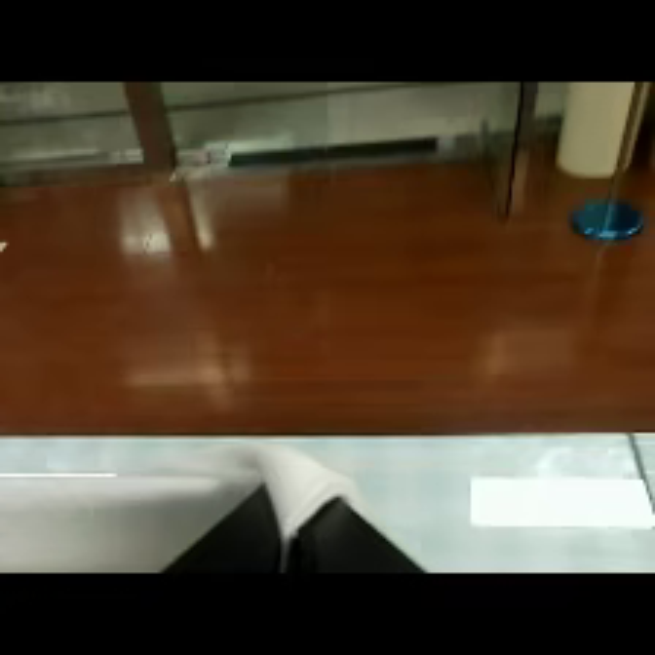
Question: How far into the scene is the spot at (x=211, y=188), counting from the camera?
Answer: Estimated at 1.470 m.

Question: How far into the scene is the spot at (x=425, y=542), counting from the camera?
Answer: Estimated at 0.745 m.

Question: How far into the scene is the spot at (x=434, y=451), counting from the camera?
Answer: Estimated at 0.825 m.

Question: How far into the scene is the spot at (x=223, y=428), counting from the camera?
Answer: Estimated at 0.956 m.

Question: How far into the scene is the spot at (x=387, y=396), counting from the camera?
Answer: Estimated at 0.964 m.

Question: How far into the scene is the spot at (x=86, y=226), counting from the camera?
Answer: Estimated at 1.419 m.

